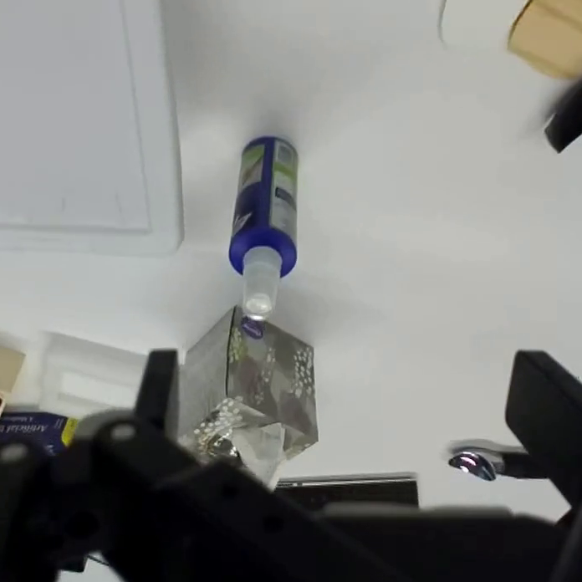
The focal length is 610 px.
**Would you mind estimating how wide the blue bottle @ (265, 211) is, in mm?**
Around 46 mm, I'd say.

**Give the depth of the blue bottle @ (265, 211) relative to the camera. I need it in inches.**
Depth: 17.7 in.

